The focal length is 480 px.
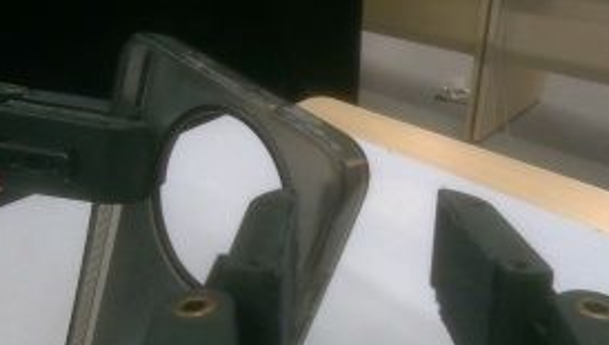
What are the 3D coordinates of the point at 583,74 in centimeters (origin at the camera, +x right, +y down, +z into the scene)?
(87.2, -30.5, 148.6)

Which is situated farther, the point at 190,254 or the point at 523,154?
the point at 523,154

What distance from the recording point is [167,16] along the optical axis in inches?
47.55

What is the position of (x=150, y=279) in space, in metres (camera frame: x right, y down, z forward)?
(-0.047, 0.033, 0.148)

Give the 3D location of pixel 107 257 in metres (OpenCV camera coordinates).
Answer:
(-0.063, 0.027, 0.156)

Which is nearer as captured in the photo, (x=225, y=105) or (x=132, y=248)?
(x=225, y=105)

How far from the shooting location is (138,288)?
0.15m

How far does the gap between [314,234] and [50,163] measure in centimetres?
7.6

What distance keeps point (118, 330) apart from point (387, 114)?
6.601ft

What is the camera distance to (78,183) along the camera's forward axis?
134mm

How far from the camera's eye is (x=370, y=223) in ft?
1.26

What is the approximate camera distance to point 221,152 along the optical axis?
495 millimetres

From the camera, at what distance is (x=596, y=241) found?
13.62 inches

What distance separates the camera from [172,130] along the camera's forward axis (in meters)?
0.14

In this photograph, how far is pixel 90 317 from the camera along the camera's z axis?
0.541 ft

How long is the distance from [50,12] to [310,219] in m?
1.03

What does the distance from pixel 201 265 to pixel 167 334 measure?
0.30 metres

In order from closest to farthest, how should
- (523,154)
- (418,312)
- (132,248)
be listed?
1. (132,248)
2. (418,312)
3. (523,154)

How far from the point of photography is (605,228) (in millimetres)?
387

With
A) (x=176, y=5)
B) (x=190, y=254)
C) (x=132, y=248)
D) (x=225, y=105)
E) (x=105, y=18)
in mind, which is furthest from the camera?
(x=176, y=5)

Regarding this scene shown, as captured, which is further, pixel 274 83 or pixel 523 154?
pixel 523 154

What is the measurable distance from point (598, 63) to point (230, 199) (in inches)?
56.89

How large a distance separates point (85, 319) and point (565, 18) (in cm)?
163.1
